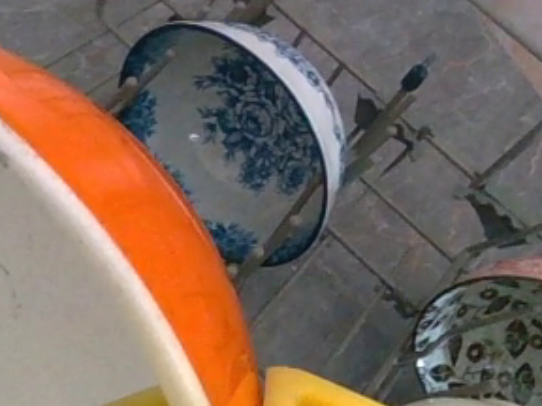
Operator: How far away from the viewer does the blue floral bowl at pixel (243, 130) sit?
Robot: 36.7cm
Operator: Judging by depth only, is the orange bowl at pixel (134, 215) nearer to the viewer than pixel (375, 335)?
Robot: yes
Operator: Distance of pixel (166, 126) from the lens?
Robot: 36.1cm
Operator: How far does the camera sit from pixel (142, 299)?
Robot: 6.5cm
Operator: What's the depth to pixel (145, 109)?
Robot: 35.2cm
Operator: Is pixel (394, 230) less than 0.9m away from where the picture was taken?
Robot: yes
